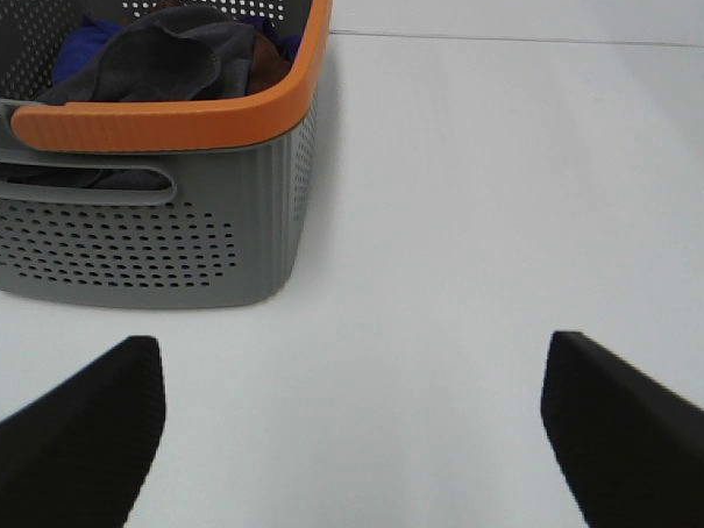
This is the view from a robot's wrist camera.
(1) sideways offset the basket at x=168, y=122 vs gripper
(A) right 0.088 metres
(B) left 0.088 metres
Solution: B
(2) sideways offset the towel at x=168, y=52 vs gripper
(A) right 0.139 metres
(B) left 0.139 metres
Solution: B
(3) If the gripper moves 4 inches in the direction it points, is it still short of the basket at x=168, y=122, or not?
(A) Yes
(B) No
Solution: A
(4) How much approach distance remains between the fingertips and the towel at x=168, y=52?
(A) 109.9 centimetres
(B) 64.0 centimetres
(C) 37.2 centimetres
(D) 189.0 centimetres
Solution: C
